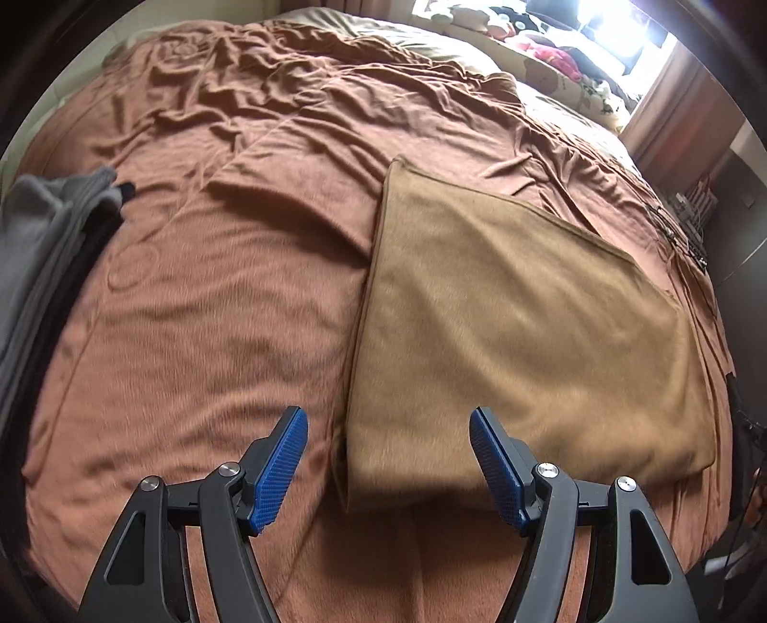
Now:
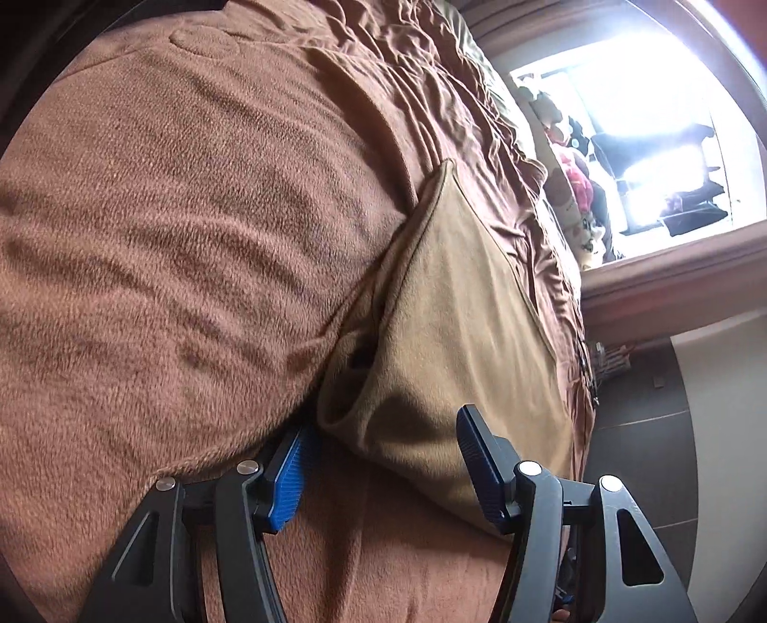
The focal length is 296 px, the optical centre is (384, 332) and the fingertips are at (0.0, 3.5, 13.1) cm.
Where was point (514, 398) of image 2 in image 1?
[586, 347]
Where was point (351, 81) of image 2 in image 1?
[253, 189]
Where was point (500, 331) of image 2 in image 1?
[532, 297]
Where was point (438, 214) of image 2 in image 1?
[385, 253]
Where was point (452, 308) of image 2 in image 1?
[441, 336]
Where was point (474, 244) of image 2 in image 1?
[458, 231]
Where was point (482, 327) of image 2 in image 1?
[502, 313]
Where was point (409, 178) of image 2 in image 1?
[349, 232]
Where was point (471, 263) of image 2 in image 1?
[462, 255]
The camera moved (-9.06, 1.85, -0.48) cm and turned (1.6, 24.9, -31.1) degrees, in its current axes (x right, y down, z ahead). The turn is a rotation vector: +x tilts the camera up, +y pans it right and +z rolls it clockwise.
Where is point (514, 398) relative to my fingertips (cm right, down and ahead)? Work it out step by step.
Same point in image 1: (586, 347)
Lens distortion: too large to triangulate
Depth ≈ 27.5 cm
Right of the camera ≈ 13.2 cm
Down from the camera ≈ 6.6 cm
From the fingertips = (right, down, depth) − fingertips = (13.2, 6.6, 27.5) − (0.0, 3.5, 13.1) = (13.2, 3.1, 14.4) cm
Between the fingers? no
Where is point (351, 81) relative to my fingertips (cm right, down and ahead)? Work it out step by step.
Same point in image 1: (253, 189)
Lens distortion: large, but it mostly cancels out here
Corrected for the turn = (253, 189) rotated by (-1.6, -24.9, 31.1) degrees = (196, 64)
Parallax in x = 196 − 351 = -155 px
Pixels from centre = 196 − 384 = -188 px
Depth = (focal length × move right − pixels from centre × move ahead) ÷ parallax = (296 × (-9.06) − (-188) × (-0.48)) ÷ (-155) = (-2681.76 − 90.24) ÷ (-155) = -2772 ÷ (-155) = 17.9 cm
Right of the camera ≈ -2.7 cm
Down from the camera ≈ -20.9 cm
From the fingertips = (right, down, depth) − fingertips = (-2.7, -20.9, 17.9) − (0.0, 3.5, 13.1) = (-2.7, -24.4, 4.8) cm
Between the fingers? no
